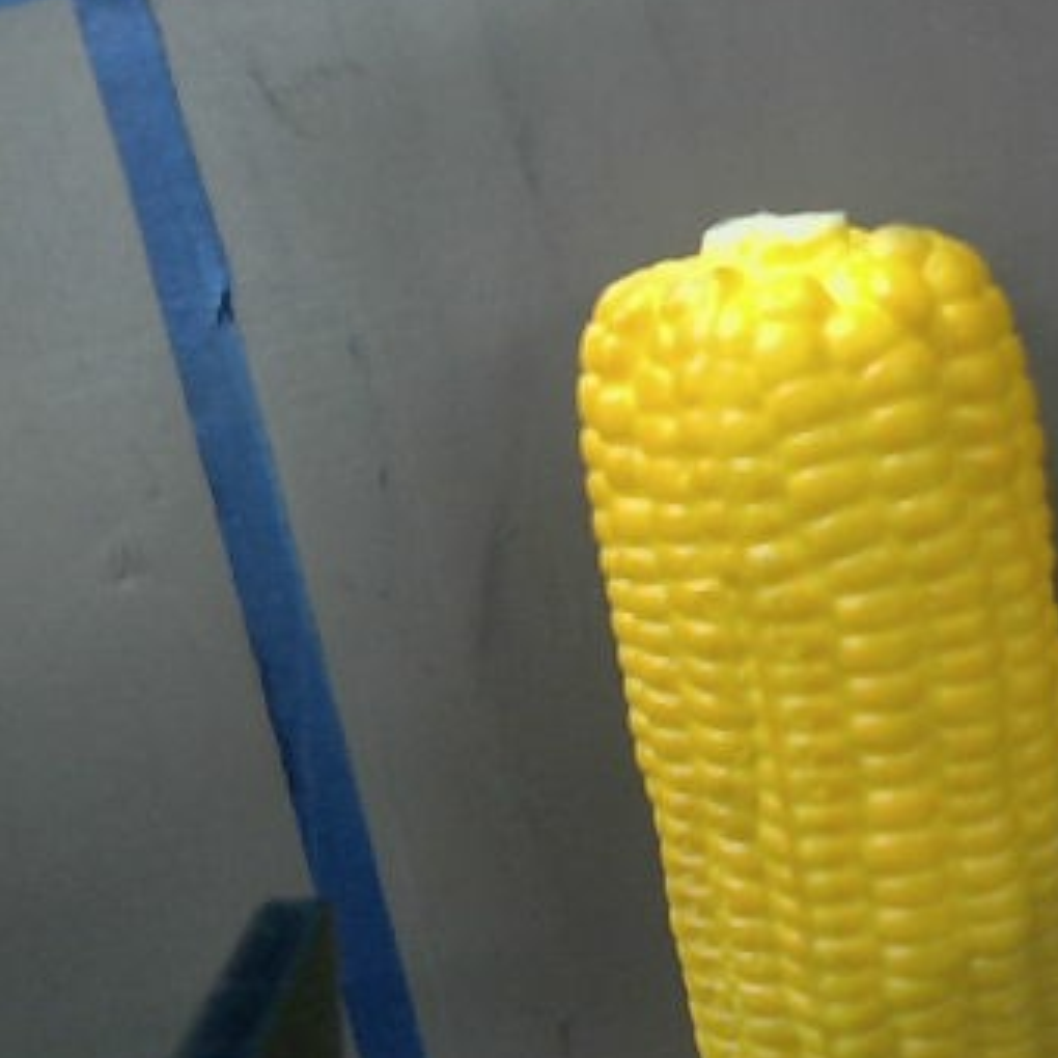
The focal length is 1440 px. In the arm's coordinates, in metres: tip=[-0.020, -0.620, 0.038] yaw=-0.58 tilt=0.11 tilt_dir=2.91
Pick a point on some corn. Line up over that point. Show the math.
Corn: pixel (813, 449)
Going straight down, the gripper lands at: (763, 926)
Error right in the picture ≈ 0.006 m
Error up in the picture ≈ 0.055 m
Picture right, in the arm's axes = (cos(yaw), sin(yaw)) = (cos(-0.58), sin(-0.58)) = (0.836, -0.548)
Picture up, in the arm's axes = (-sin(yaw), cos(yaw)) = (0.548, 0.836)
Move = error right · picture right + error up · picture up = 0.006 · (0.836, -0.548) + 0.055 · (0.548, 0.836) = (0.035, 0.043) m
New position = tip + move = (-0.020, -0.620) + (0.035, 0.043) = (0.015, -0.577) m
Distance to move = √(0.035² + 0.043²) = 0.055 m
Lined up before moving (within 0.02 m)? 0.055 ≥ 0.02, so no
